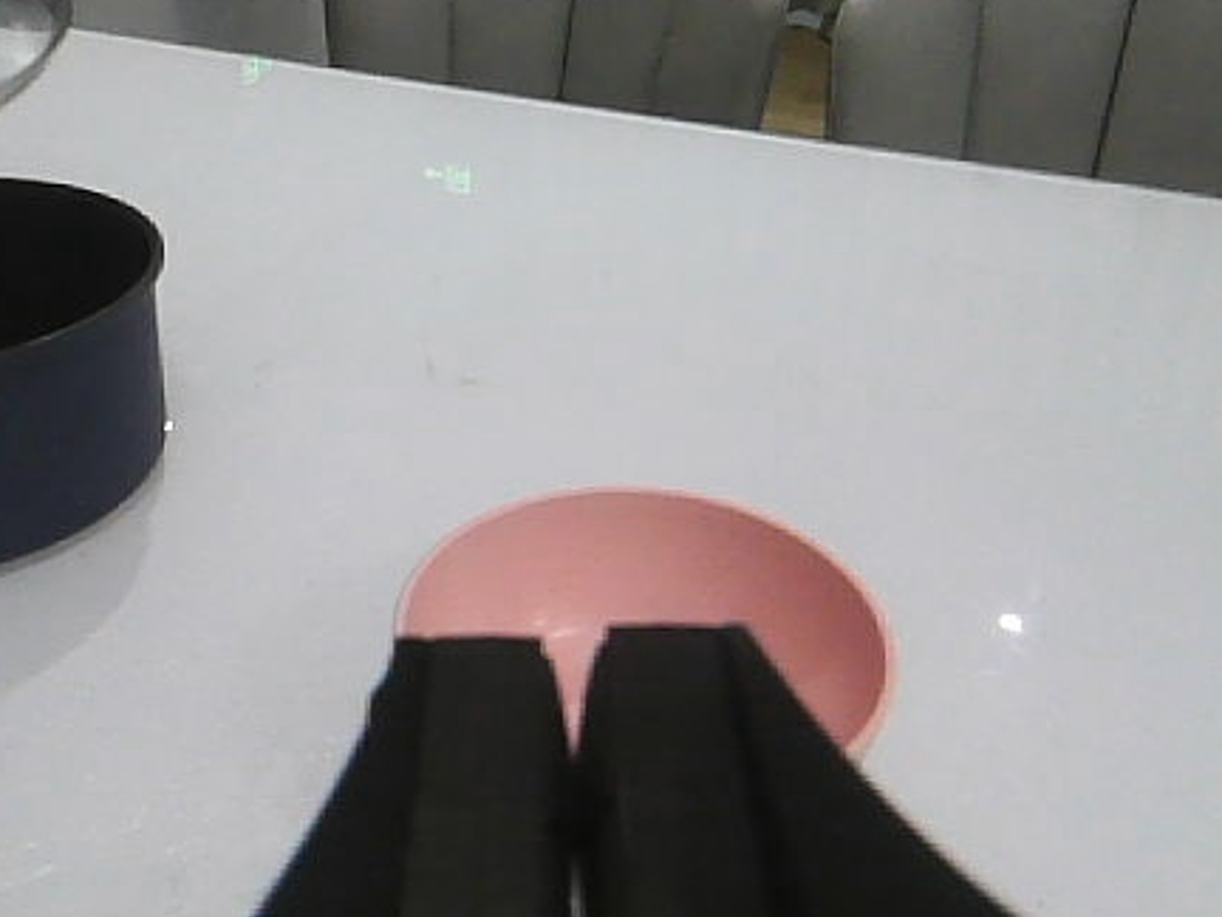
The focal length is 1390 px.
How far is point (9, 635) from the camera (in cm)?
45.1
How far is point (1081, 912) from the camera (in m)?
0.370
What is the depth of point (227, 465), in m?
0.543
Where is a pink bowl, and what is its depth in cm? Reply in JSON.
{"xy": [569, 564], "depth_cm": 43.1}
